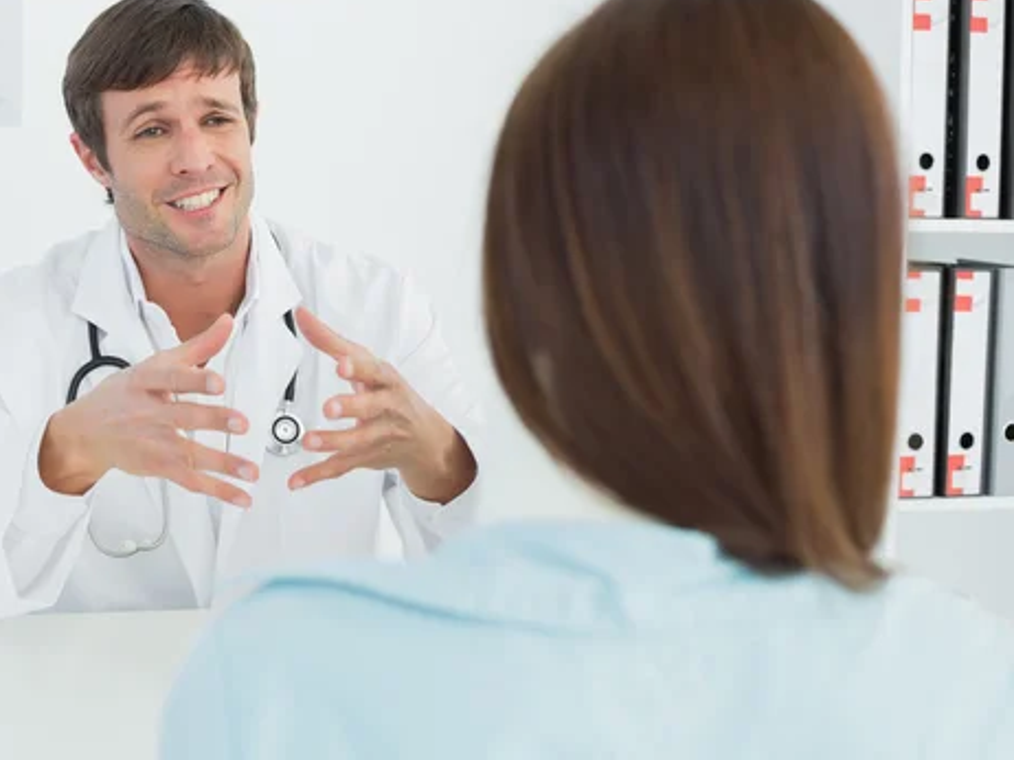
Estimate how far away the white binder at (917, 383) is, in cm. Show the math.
Edges: (925, 266), (915, 498)
Physical span ~ 34.3 cm
Span in the image = sqrt((925 - 915)**2 + (498 - 266)**2) = 232 px
Focal length ~ 1540 px
Distance from the camera = focal length * physical span / span in the image = 1540 * 34.3 / 232 = 227.7 cm
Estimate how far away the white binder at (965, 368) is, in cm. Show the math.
Edges: (972, 267), (963, 496)
Physical span ~ 33.8 cm
Span in the image = sqrt((972 - 963)**2 + (496 - 267)**2) = 229 px
Distance from the camera = focal length * physical span / span in the image = 1540 * 33.8 / 229 = 227.3 cm
